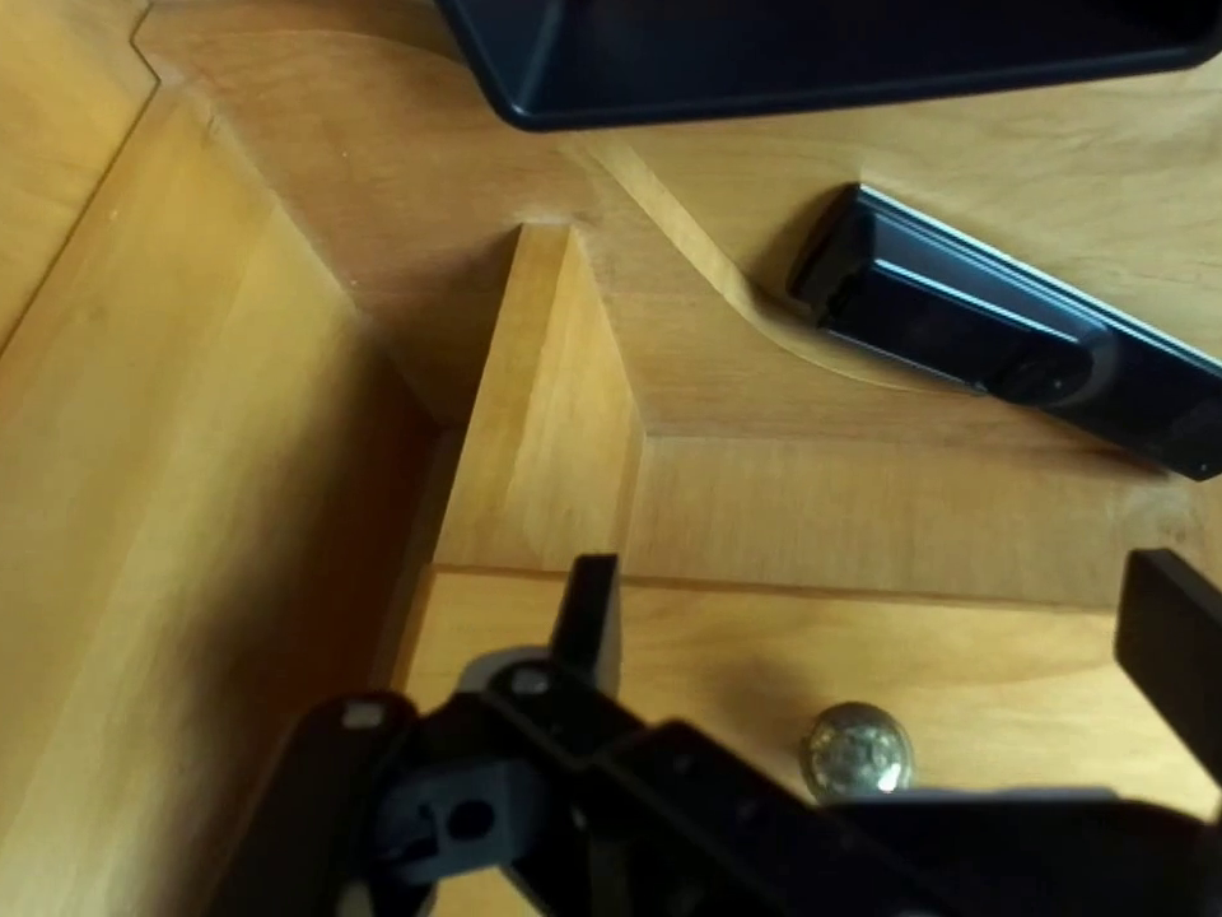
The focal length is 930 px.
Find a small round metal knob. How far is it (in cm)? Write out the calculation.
Pixel: (856, 746)
Edge pixels: (801, 759), (909, 741)
Apparent size = sqrt((909 - 801)^2 + (759 - 741)^2) = 109 px
Actual size ≈ 2.1 cm
Distance = focal length * actual size / apparent size = 930 * 2.1 / 109 = 17.9 cm
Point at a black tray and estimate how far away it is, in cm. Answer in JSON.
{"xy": [584, 61], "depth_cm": 23.3}
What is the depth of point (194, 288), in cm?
27.5
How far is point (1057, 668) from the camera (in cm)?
19.5
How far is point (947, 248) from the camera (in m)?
0.299
